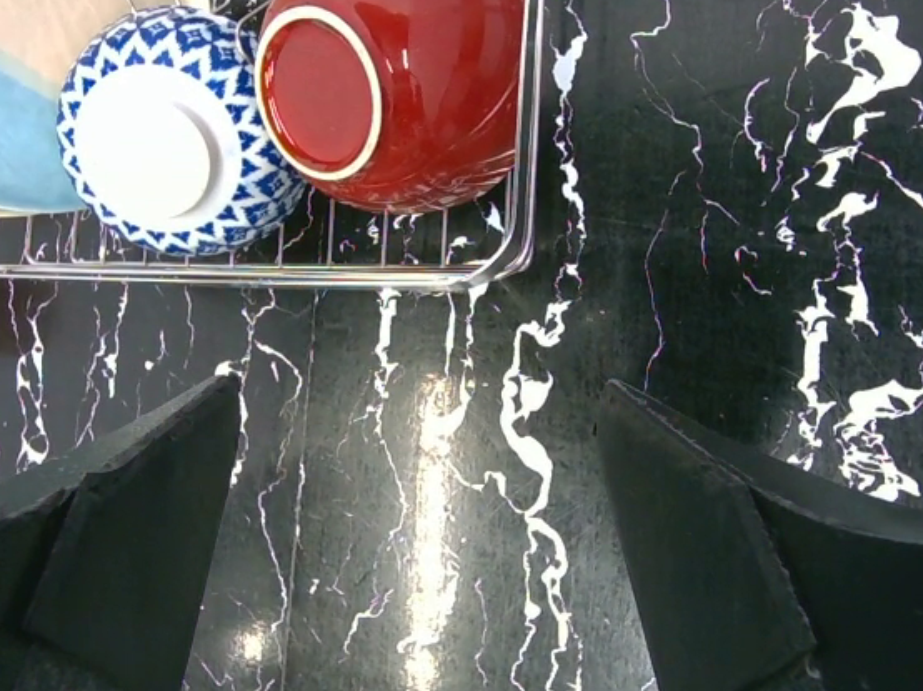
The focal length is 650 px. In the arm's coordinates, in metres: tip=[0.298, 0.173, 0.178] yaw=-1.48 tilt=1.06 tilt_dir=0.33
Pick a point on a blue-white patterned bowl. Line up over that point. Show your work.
Blue-white patterned bowl: pixel (172, 159)
Where the gripper would land: (558, 399)
Gap right in the picture ≈ -0.129 m
Gap up in the picture ≈ 0.097 m
Picture right, in the arm's axes = (cos(yaw), sin(yaw)) = (cos(-1.48), sin(-1.48)) = (0.091, -0.996)
Picture up, in the arm's axes = (-sin(yaw), cos(yaw)) = (0.996, 0.091)
Move = gap right · picture right + gap up · picture up = -0.129 · (0.091, -0.996) + 0.097 · (0.996, 0.091) = (0.085, 0.137) m
New position = tip + move = (0.298, 0.173) + (0.085, 0.137) = (0.383, 0.310) m
Length of the move = √(0.085² + 0.137²) = 0.161 m
Lined up already (within 0.02 m)? 0.161 ≥ 0.02, so no
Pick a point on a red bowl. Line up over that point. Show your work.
Red bowl: pixel (390, 39)
Where the gripper would land: (558, 399)
Gap right in the picture ≈ -0.025 m
Gap up in the picture ≈ 0.117 m
Picture right, in the arm's axes = (cos(yaw), sin(yaw)) = (cos(-1.48), sin(-1.48)) = (0.091, -0.996)
Picture up, in the arm's axes = (-sin(yaw), cos(yaw)) = (0.996, 0.091)
Move = gap right · picture right + gap up · picture up = -0.025 · (0.091, -0.996) + 0.117 · (0.996, 0.091) = (0.114, 0.036) m
New position = tip + move = (0.298, 0.173) + (0.114, 0.036) = (0.412, 0.209) m
Length of the move = √(0.114² + 0.036²) = 0.120 m
Lined up already (within 0.02 m)? 0.120 ≥ 0.02, so no
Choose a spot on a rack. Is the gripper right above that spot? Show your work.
Rack: pixel (332, 245)
Where the gripper would land: (558, 399)
Gap right in the picture ≈ -0.116 m
Gap up in the picture ≈ 0.083 m
Picture right, in the arm's axes = (cos(yaw), sin(yaw)) = (cos(-1.48), sin(-1.48)) = (0.091, -0.996)
Picture up, in the arm's axes = (-sin(yaw), cos(yaw)) = (0.996, 0.091)
Move = gap right · picture right + gap up · picture up = -0.116 · (0.091, -0.996) + 0.083 · (0.996, 0.091) = (0.072, 0.123) m
New position = tip + move = (0.298, 0.173) + (0.072, 0.123) = (0.370, 0.296) m
Length of the move = √(0.072² + 0.123²) = 0.143 m
Lined up (within 0.02 m)? 0.143 ≥ 0.02, so no
